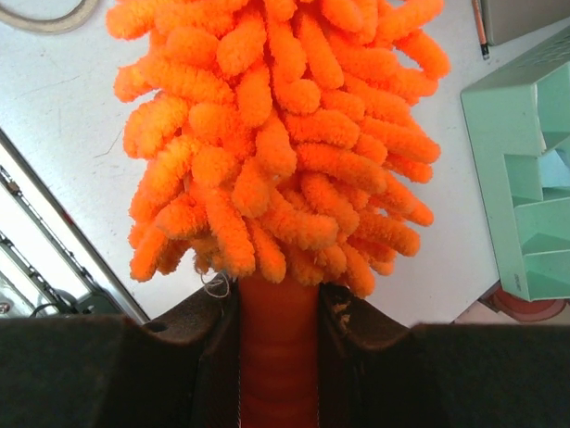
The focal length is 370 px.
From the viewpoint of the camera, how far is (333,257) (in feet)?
0.325

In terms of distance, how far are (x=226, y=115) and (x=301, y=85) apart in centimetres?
1.9

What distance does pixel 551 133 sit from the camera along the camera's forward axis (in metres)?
0.439

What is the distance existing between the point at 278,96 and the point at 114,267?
0.292 meters

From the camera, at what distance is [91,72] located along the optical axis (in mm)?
293

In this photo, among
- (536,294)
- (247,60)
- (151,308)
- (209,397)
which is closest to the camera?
(209,397)

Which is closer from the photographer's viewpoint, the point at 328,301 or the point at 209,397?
the point at 209,397

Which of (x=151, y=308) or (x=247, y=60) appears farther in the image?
(x=151, y=308)

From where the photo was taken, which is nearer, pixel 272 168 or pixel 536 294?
pixel 272 168

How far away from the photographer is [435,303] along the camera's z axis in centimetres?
52.1

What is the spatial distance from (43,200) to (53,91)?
8.7 centimetres

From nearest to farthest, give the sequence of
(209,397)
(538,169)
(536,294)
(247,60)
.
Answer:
1. (209,397)
2. (247,60)
3. (538,169)
4. (536,294)

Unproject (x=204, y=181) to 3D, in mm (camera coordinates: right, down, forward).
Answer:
(-19, -8, 87)

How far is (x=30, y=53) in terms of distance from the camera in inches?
10.80

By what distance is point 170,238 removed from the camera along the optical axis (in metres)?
0.093

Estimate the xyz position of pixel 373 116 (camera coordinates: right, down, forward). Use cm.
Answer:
(2.4, -2.7, 10.1)

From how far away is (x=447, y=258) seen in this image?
0.513 meters

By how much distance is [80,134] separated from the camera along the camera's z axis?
29.8 cm

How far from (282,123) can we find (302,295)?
4.7 cm

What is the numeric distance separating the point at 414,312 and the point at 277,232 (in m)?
0.471

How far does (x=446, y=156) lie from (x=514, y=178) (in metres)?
0.097

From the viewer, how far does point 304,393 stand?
4.13 inches

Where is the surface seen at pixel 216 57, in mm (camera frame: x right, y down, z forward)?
(-16, -36, 86)
